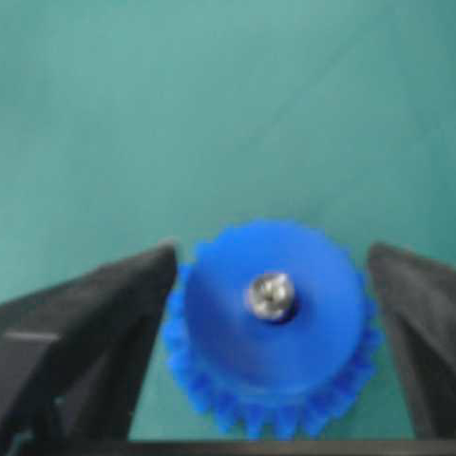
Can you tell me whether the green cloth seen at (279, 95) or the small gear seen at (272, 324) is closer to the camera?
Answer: small gear
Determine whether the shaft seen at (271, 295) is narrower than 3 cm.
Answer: Yes
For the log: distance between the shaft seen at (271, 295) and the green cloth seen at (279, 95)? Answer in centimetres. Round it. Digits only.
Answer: 11
